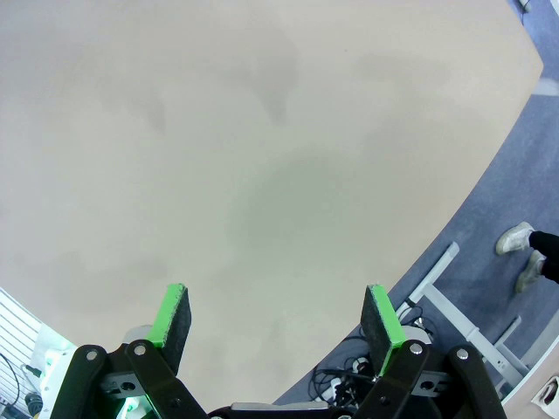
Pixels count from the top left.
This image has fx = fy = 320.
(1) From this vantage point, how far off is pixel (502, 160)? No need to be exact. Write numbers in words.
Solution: One hundred twenty-five centimetres.
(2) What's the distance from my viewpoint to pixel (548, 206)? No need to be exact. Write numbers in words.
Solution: One hundred thirty-nine centimetres.
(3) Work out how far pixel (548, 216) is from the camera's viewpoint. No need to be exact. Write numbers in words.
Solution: One hundred forty-one centimetres.
